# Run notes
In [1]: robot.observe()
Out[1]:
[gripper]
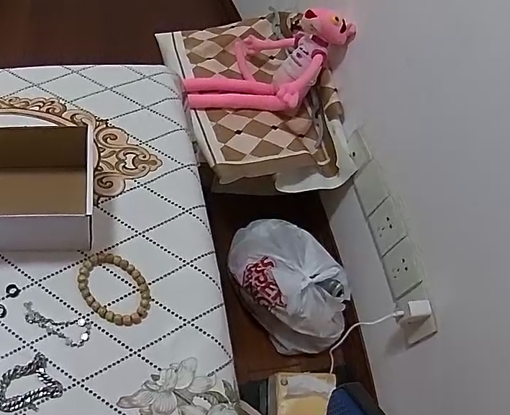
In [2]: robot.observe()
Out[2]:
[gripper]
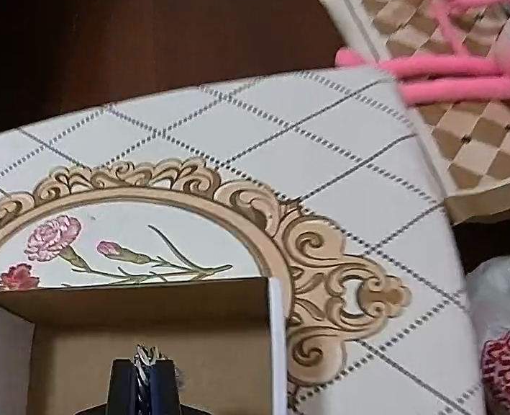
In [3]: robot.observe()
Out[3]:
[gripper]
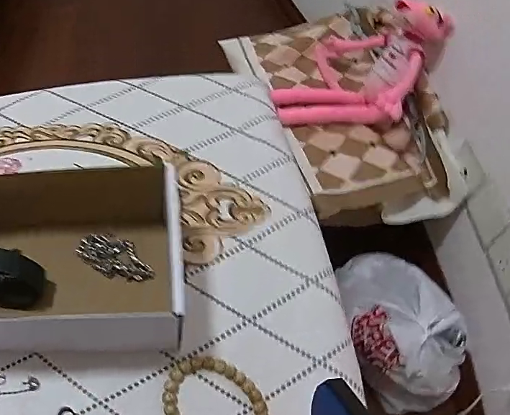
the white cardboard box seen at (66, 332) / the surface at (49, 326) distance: 1.6 cm.
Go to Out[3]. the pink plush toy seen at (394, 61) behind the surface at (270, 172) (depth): 34.6 cm.
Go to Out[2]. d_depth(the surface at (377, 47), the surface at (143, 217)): 36.6 cm.
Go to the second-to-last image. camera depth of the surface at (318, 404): 24.7 cm.
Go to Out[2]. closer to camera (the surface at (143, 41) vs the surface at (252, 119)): The surface at (252, 119).
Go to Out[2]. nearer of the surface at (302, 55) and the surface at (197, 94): The surface at (197, 94).
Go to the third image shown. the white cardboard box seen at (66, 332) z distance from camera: 25.6 cm.
